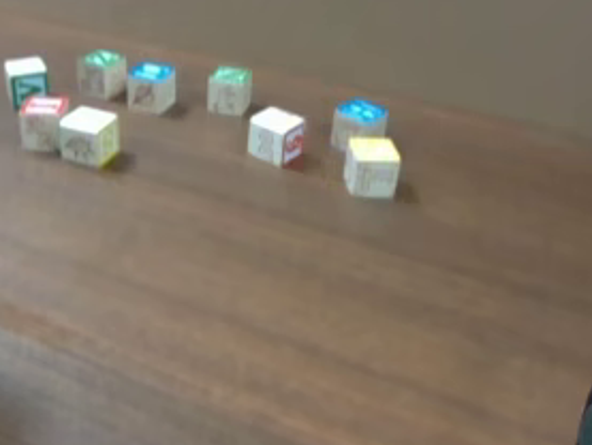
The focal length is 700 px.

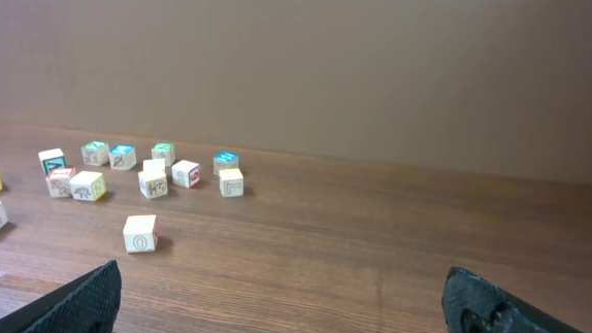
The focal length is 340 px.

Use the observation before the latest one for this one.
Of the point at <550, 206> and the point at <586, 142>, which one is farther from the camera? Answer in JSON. {"answer": "point at <586, 142>"}
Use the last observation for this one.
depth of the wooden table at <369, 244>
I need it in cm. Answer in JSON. {"answer_cm": 41.0}
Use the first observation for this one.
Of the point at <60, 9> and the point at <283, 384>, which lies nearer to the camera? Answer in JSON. {"answer": "point at <283, 384>"}
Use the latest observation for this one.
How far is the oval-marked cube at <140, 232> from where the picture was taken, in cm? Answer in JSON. {"answer_cm": 35.4}
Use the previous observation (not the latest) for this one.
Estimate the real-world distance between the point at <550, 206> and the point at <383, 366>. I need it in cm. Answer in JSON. {"answer_cm": 21.0}
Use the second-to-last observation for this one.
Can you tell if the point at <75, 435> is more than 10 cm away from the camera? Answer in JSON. {"answer": true}
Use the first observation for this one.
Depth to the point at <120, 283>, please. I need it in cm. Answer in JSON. {"answer_cm": 37.8}
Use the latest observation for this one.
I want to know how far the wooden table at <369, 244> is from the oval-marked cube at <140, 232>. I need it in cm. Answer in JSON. {"answer_cm": 26.3}
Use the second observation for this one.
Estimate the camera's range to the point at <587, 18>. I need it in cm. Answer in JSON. {"answer_cm": 49.9}
